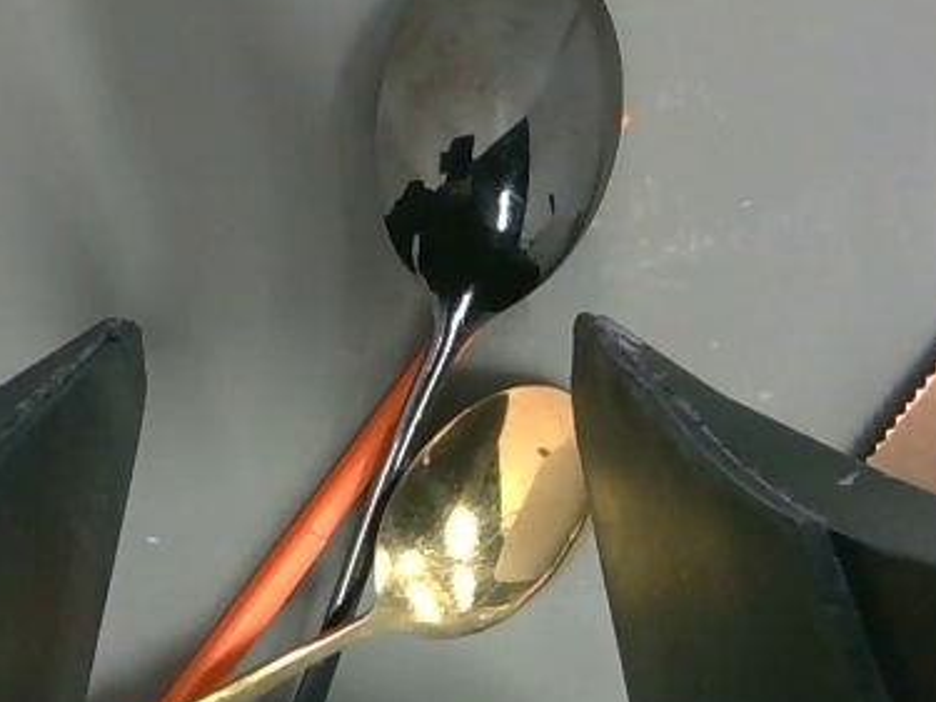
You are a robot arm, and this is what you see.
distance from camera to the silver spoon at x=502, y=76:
5.6 in
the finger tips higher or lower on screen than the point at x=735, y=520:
higher
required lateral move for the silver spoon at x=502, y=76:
right
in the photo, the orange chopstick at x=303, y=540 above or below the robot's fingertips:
below
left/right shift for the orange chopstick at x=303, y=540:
left 0.3 in
